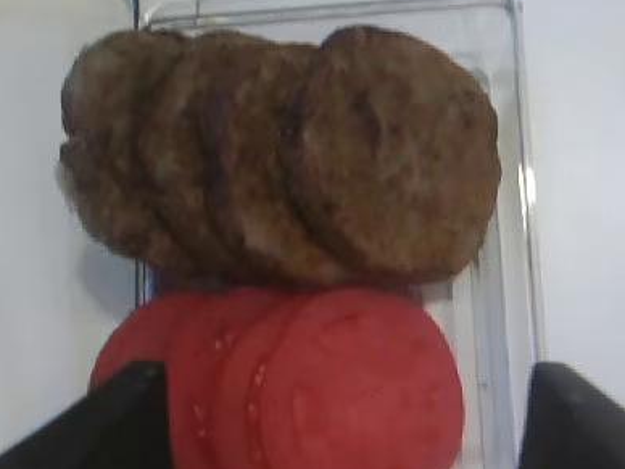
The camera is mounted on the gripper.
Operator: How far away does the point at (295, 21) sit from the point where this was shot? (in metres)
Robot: 0.322 metres
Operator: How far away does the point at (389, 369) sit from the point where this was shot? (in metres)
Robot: 0.270 metres
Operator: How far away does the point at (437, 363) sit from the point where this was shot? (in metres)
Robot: 0.279 metres
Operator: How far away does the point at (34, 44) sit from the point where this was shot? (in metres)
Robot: 0.342 metres
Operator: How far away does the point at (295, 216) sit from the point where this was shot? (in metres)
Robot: 0.256 metres
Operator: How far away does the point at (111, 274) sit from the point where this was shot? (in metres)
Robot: 0.317 metres
